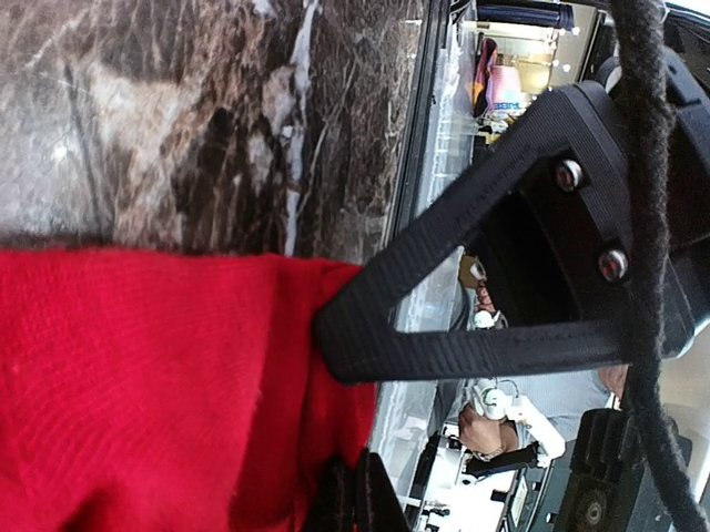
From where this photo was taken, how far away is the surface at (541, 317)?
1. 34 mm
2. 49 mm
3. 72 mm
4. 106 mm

4.

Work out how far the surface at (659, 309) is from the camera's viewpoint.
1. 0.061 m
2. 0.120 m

1.

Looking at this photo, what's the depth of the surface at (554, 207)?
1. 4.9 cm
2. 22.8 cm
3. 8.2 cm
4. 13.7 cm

3.

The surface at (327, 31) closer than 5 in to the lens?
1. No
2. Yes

2.

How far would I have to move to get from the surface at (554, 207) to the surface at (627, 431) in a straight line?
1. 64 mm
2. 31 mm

1.

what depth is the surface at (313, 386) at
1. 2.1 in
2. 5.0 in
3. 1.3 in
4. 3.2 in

4.

